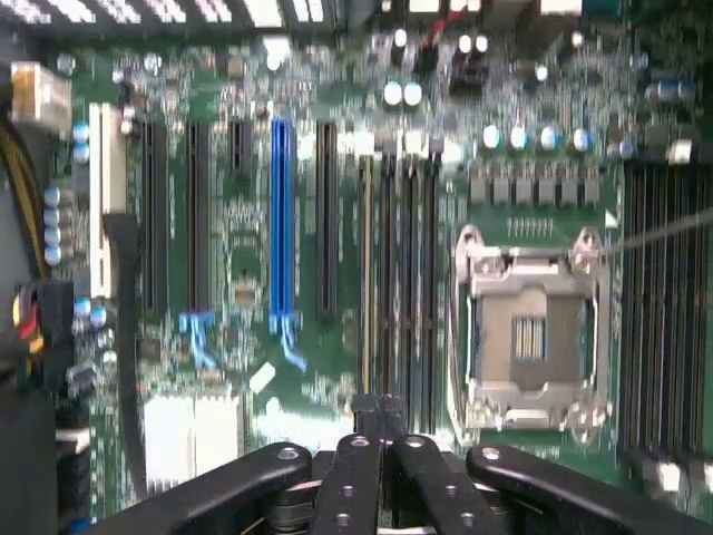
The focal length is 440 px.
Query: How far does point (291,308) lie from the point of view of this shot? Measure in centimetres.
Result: ~20.5 cm.
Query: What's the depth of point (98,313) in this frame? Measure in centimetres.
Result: ~20.7 cm.
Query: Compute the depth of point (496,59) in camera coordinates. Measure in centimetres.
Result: ~20.8 cm.
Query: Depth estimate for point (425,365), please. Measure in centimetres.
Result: ~20.9 cm.
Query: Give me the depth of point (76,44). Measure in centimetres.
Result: ~21.2 cm.
